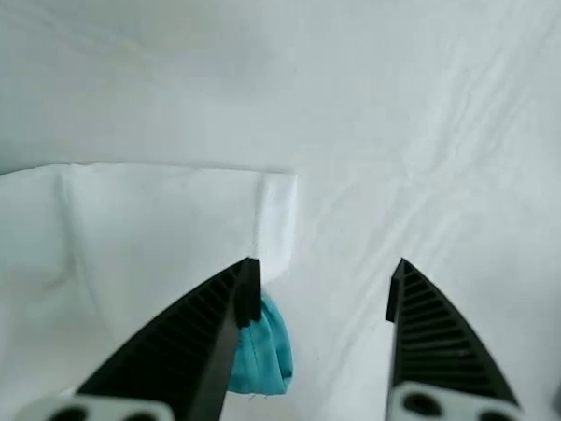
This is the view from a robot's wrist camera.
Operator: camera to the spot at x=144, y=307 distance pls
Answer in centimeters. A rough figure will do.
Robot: Around 21 centimeters
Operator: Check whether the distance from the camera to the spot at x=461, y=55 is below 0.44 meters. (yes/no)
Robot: Yes
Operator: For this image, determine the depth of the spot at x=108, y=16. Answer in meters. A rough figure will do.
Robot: Around 0.19 meters
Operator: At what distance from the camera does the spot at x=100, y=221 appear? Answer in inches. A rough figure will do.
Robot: Around 8 inches
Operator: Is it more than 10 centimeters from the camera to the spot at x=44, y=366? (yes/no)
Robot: Yes
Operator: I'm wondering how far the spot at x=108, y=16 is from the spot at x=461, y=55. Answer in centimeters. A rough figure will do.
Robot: Around 16 centimeters
